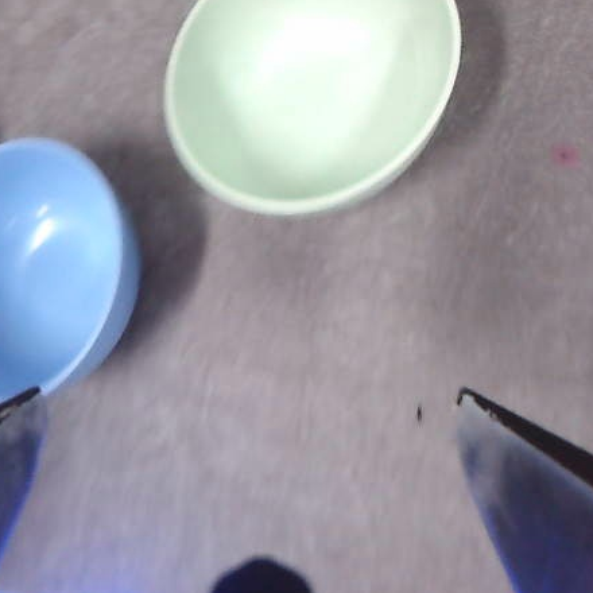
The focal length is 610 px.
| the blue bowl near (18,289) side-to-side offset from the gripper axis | Left by 13.9 cm |
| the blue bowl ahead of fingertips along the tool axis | 22.3 cm |
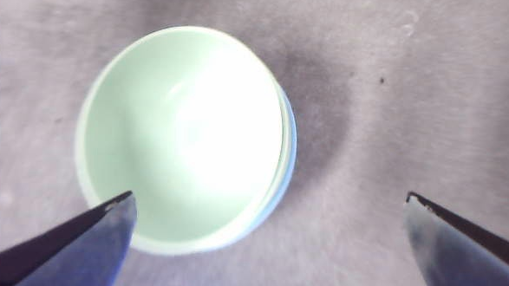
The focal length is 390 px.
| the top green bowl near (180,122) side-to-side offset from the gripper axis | Left by 6.9 cm |
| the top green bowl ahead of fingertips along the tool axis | 16.4 cm |
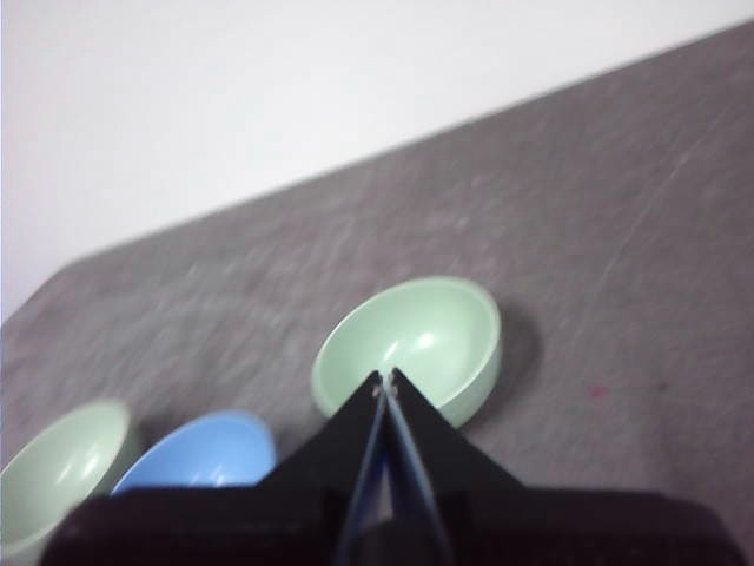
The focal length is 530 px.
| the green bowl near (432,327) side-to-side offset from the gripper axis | Right by 3.7 cm |
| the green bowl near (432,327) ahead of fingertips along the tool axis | 25.9 cm |
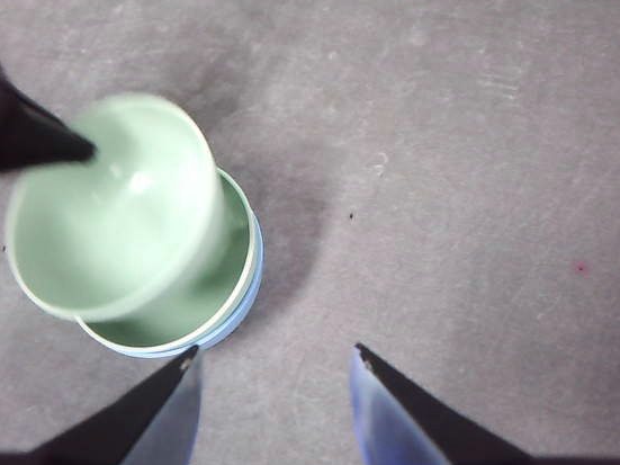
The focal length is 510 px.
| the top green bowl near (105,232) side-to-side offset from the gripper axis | Left by 11.7 cm |
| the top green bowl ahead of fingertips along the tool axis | 21.4 cm |
